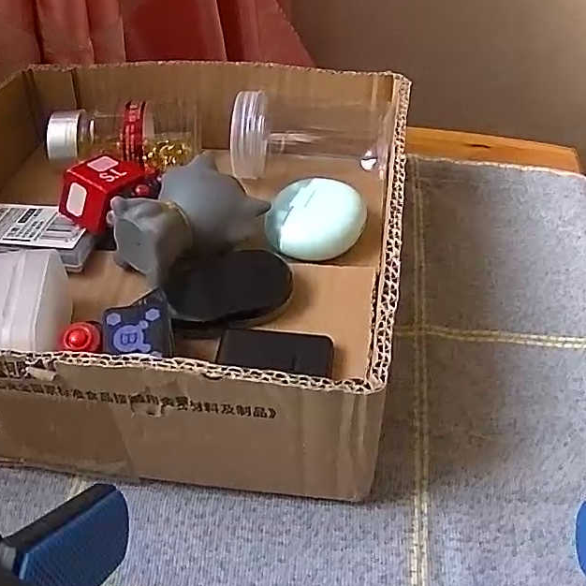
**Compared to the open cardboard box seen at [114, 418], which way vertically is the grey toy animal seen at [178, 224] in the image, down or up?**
up

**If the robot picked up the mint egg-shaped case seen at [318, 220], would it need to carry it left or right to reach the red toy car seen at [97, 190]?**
left

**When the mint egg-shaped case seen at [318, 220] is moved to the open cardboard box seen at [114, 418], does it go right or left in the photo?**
left

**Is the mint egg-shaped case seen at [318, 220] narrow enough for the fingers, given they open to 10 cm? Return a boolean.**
True

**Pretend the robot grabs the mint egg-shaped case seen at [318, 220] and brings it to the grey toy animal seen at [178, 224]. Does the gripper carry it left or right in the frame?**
left

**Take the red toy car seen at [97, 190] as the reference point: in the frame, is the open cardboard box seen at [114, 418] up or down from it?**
down

